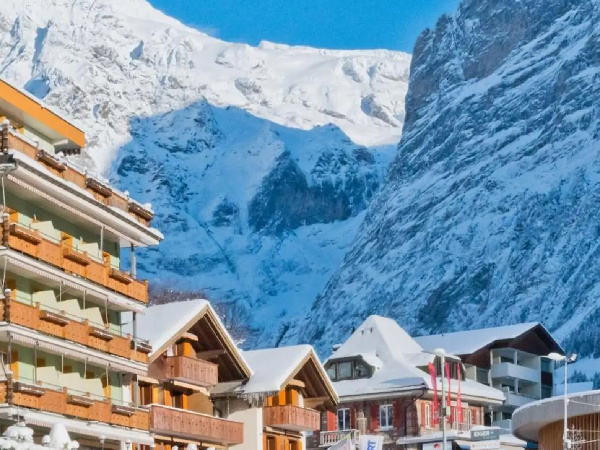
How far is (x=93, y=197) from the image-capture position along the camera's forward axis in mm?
67315

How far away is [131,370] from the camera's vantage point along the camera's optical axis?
234ft

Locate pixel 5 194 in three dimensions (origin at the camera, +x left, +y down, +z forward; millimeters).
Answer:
(11041, -1168, 61821)

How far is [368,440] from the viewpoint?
68.9m

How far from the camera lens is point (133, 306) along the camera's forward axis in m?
72.2

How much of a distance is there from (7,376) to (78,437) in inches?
341

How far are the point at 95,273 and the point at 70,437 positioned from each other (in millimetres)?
7030

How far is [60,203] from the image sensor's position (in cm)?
6514

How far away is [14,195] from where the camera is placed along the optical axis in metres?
62.4

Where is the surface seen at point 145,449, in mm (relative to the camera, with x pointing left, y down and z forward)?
(7049, 10224, 74961)

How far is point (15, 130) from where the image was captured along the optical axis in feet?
209

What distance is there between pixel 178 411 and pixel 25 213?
16.7 metres

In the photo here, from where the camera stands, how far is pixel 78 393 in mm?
64844

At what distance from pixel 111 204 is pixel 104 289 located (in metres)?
3.87

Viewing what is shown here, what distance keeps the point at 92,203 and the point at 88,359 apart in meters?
6.32

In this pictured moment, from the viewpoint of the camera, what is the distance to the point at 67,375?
66831 mm

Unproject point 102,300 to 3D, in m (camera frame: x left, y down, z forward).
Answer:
(8.36, 3.21, 69.83)

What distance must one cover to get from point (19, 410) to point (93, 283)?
1005cm
